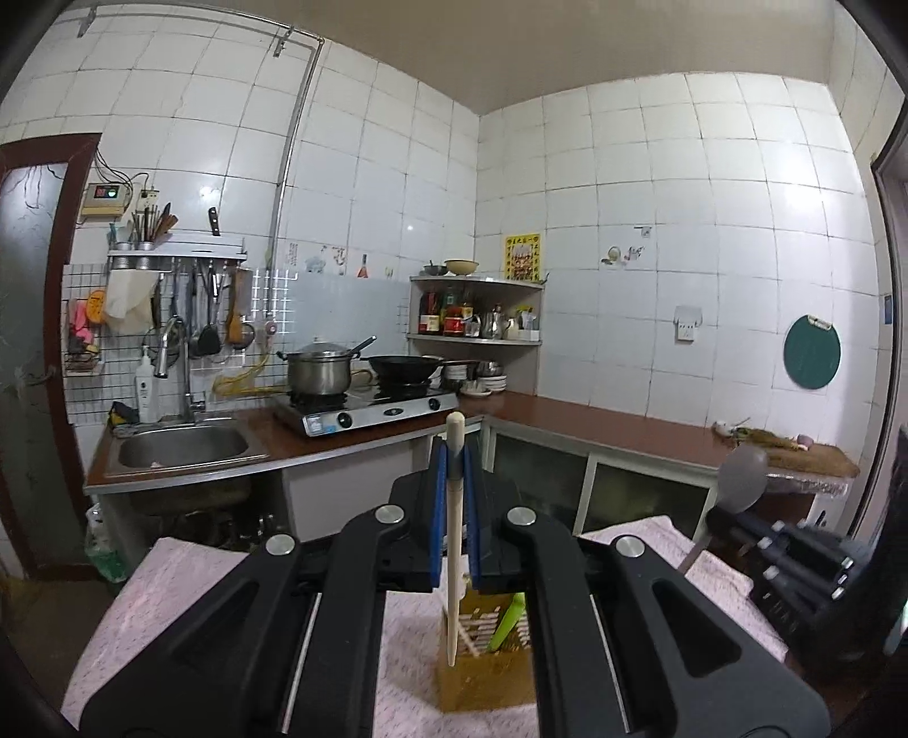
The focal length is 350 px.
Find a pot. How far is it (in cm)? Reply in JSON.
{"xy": [319, 367], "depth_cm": 114.6}
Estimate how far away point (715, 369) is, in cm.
131.5
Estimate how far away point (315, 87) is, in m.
1.242
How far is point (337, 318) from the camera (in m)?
1.595
